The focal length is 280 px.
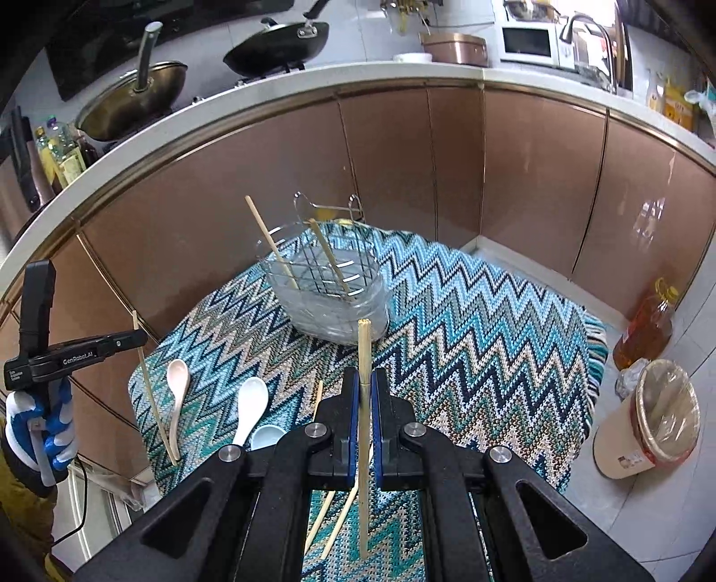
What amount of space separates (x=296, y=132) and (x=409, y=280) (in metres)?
0.36

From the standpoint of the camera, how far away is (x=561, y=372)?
0.26 meters

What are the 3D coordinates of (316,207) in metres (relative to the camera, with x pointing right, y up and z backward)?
(-0.105, 0.214, -0.571)

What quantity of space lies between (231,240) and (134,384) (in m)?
0.33

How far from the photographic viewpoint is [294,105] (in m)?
0.41

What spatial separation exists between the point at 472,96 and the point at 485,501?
1.02 m

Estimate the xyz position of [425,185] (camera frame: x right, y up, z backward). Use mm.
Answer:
(181, 355, -751)

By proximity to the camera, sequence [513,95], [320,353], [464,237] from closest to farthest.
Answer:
[320,353], [513,95], [464,237]

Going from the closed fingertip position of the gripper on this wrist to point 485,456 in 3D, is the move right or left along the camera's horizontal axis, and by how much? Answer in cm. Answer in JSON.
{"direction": "right", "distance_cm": 3.1}

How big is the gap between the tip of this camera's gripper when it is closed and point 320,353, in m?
0.23

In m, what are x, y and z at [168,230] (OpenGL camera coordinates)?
(-0.347, 0.132, -0.386)

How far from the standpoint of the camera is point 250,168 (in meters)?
0.43

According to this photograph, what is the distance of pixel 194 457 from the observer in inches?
9.98

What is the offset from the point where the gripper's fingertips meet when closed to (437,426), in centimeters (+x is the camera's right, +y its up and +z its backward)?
(7.4, -8.7, -12.5)

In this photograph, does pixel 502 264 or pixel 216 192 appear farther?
pixel 502 264

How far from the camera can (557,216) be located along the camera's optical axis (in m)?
0.75

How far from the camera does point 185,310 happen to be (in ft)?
1.59

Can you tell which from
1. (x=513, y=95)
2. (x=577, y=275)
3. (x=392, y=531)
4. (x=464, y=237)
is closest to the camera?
(x=392, y=531)

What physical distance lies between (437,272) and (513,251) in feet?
2.58

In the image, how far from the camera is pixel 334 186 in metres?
0.57

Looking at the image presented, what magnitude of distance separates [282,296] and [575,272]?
3.305ft

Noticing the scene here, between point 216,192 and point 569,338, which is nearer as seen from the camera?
point 569,338

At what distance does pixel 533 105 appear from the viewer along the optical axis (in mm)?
576

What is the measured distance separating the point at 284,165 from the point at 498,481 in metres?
0.56

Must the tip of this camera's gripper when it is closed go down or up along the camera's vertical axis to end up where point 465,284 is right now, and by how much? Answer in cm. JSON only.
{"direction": "up", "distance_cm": 6.6}

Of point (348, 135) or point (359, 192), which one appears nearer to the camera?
point (348, 135)

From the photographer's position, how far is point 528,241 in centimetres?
92.2
